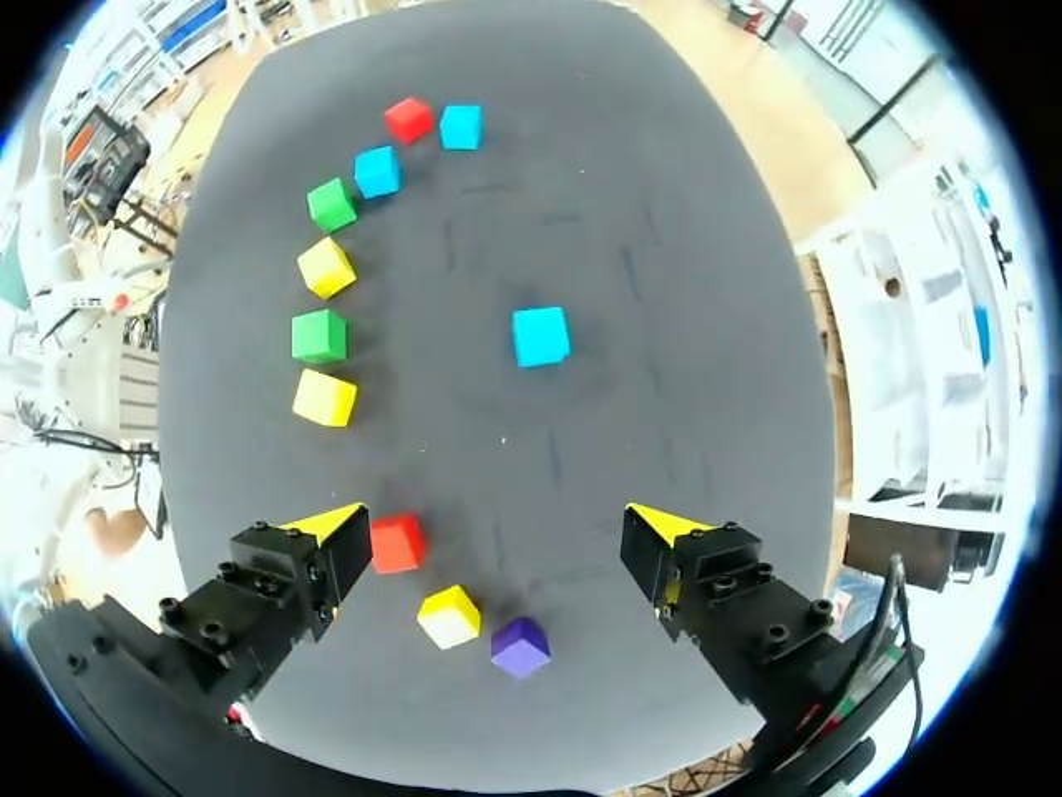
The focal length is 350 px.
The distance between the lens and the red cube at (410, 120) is 9.1 inches.
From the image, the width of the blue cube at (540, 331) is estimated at 1.2 inches.
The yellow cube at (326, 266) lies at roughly 8.3 inches from the camera.
